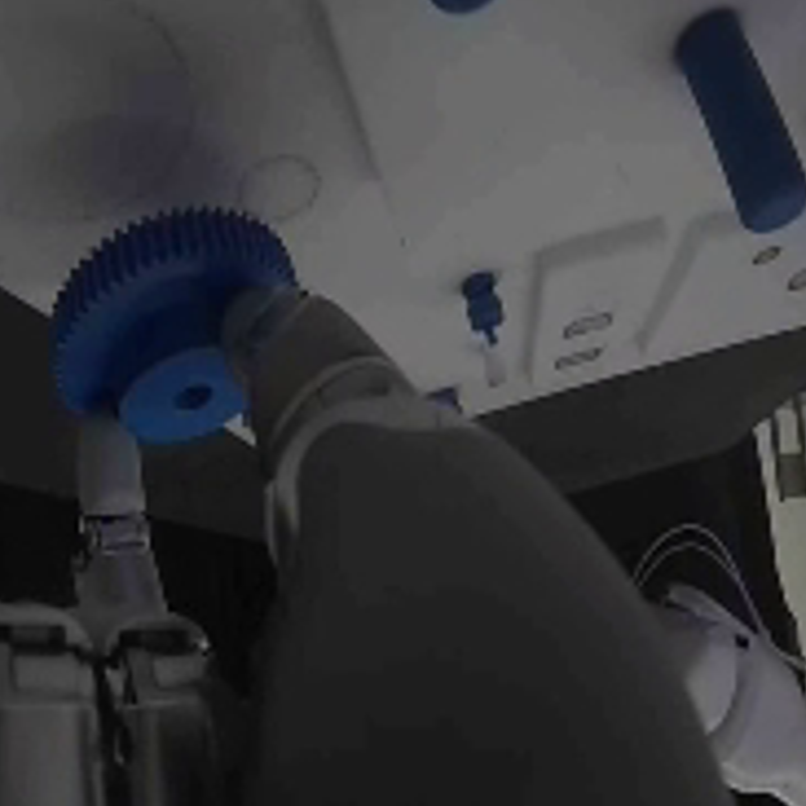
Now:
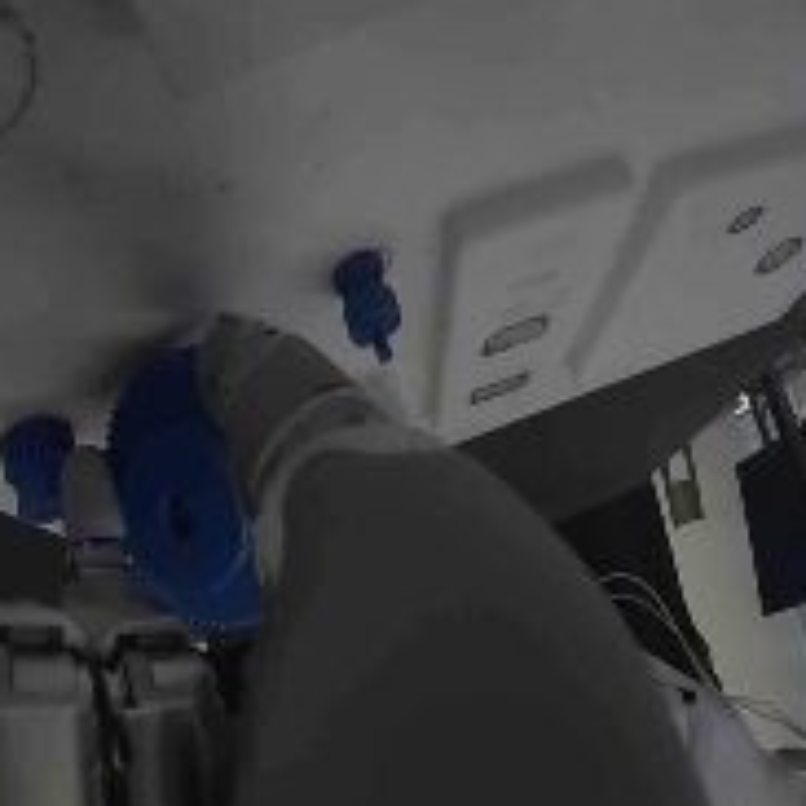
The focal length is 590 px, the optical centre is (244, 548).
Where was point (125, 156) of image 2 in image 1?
[350, 224]
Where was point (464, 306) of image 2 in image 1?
[548, 306]
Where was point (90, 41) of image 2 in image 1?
[344, 175]
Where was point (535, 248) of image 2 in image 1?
[596, 276]
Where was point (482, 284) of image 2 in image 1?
[560, 294]
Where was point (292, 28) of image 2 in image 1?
[453, 193]
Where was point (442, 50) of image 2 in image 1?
[534, 175]
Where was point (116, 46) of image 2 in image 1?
[357, 177]
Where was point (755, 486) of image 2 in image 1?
out of view
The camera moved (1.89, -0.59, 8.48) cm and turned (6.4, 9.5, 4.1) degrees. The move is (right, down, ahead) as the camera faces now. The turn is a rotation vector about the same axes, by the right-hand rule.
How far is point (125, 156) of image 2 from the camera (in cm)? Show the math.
Match in image 1: (350, 224)
Lens distortion: too large to triangulate
Depth by eye ~ 9.2 cm
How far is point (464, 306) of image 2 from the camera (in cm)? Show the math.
Match in image 1: (548, 306)
Lens distortion: too large to triangulate
Depth by eye ~ 15.2 cm
